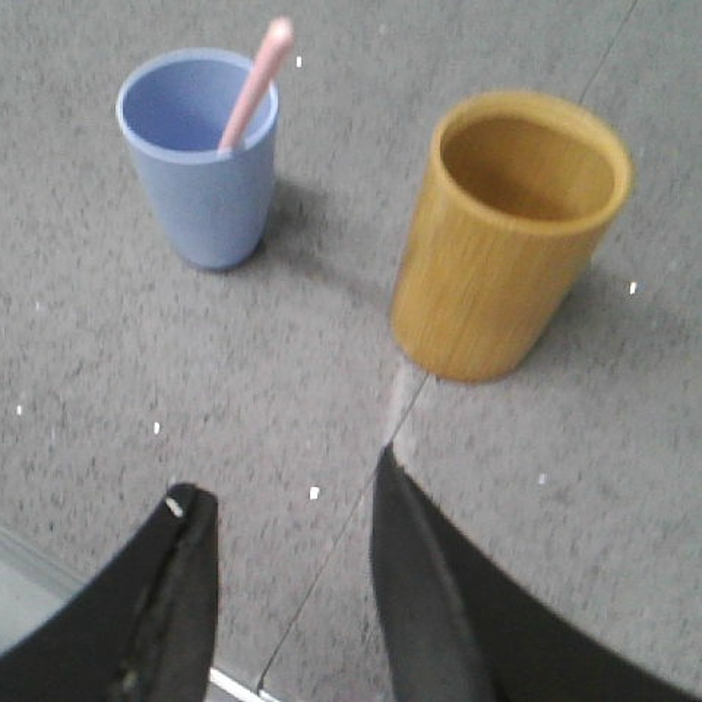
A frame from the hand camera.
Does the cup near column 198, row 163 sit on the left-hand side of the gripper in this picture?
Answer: Yes
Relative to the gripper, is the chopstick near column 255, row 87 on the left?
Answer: Yes
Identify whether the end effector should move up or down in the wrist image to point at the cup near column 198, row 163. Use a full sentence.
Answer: To point straight at the cup near column 198, row 163, the robot's hand shifts in its camera picture up.
